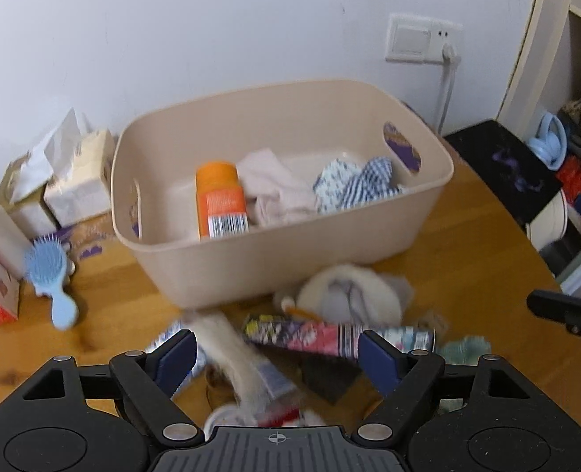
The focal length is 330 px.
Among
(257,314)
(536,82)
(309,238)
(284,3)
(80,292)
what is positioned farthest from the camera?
(536,82)

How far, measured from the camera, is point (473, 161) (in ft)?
1.913

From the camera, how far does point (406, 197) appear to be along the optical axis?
24.2 cm

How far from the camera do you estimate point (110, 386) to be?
78 millimetres

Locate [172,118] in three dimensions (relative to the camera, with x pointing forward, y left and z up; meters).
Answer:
(0.331, 0.128, 0.131)

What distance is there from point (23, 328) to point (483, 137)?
888mm

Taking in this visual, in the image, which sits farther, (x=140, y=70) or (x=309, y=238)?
(x=140, y=70)

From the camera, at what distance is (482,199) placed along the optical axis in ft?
1.357

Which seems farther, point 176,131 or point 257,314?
point 176,131

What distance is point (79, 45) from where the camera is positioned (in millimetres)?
305

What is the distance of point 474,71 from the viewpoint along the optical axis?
56.2cm

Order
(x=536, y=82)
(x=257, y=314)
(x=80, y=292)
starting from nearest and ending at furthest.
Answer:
1. (x=257, y=314)
2. (x=80, y=292)
3. (x=536, y=82)

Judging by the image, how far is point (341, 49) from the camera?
44.5 cm

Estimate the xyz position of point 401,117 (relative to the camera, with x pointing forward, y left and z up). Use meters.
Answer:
(0.335, -0.123, 0.132)

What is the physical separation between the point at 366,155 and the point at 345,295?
20.6 cm

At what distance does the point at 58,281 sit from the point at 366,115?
0.408m

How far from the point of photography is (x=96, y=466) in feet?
0.133

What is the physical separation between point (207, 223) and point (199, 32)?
0.970 feet

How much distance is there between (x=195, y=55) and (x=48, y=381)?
1.413ft

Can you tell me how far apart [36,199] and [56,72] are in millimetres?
173

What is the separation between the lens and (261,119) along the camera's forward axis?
0.371 meters

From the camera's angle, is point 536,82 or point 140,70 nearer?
point 140,70

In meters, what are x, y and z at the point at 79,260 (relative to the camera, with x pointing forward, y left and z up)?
(0.336, 0.253, -0.027)
